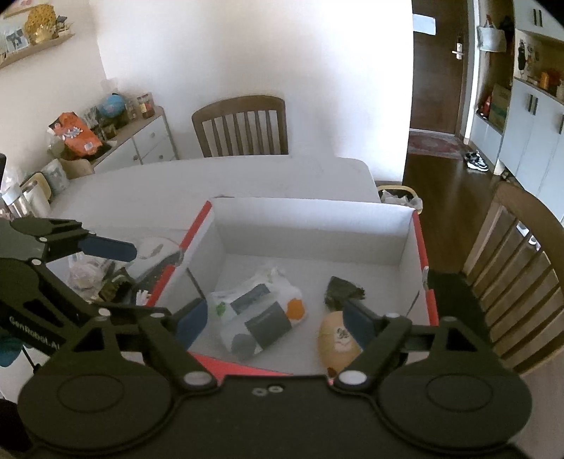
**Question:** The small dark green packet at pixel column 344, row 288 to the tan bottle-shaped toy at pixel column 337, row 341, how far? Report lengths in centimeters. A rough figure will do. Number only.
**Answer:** 8

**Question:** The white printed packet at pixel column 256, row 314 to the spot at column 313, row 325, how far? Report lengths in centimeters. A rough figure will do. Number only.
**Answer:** 8

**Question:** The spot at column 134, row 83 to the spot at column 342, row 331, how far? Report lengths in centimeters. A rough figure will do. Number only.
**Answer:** 147

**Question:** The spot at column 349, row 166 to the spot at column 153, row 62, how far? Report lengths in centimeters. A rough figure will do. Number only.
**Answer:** 113

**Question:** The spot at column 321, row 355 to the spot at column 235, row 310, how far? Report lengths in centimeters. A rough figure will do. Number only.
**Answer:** 10

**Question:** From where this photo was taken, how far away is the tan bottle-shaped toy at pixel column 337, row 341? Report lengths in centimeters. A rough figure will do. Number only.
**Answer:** 24

